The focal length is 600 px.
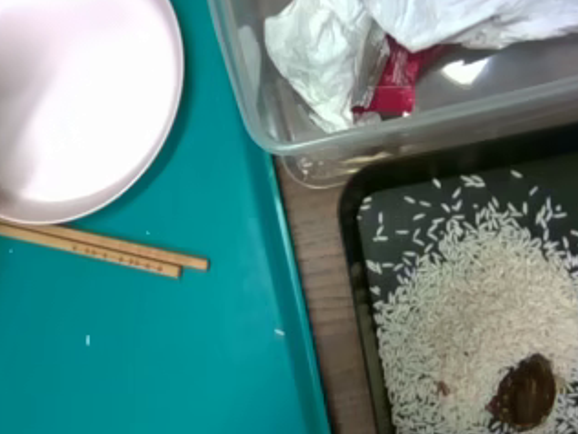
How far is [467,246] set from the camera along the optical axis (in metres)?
0.348

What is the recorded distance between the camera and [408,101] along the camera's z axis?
1.023 ft

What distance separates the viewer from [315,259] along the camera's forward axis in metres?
0.359

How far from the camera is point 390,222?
0.355 meters

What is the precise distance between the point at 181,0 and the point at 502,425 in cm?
31.6

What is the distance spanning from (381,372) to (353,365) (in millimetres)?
16

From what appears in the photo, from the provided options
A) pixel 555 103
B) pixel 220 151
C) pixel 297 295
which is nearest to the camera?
pixel 555 103

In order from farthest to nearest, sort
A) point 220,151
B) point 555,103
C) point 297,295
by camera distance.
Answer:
point 220,151
point 297,295
point 555,103

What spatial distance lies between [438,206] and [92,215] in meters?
0.212

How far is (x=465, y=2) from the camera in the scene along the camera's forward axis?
1.051 ft

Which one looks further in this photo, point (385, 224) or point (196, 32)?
point (196, 32)

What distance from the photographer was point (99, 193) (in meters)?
0.368

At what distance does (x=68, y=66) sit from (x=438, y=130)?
0.792 feet

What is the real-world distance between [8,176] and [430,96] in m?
0.272

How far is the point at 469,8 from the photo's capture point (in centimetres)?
32.1

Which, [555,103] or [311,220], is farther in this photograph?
[311,220]

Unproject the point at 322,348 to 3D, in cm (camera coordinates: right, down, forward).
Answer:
(1.9, 7.8, 35.3)

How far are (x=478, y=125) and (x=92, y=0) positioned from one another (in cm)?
25.5

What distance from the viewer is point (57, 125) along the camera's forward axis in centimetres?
38.1

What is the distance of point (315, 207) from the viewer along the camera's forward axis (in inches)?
14.23

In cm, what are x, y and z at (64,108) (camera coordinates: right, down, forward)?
(-14.9, -7.2, 38.2)

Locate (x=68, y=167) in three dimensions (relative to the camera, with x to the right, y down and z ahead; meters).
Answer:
(-0.145, -0.033, 0.378)

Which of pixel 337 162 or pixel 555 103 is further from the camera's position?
pixel 337 162
